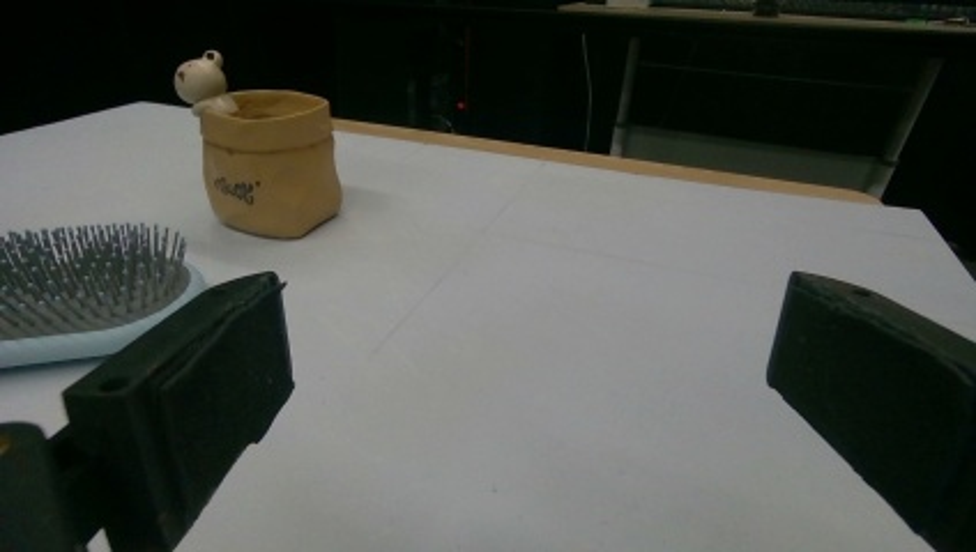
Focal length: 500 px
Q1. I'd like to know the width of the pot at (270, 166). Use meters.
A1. 0.078 m.

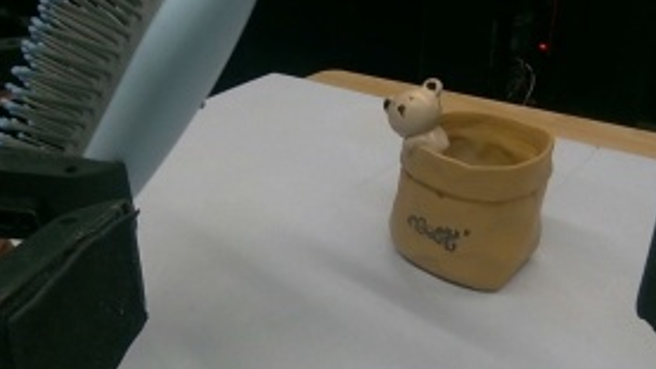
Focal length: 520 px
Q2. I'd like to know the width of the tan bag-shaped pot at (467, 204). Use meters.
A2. 0.075 m.

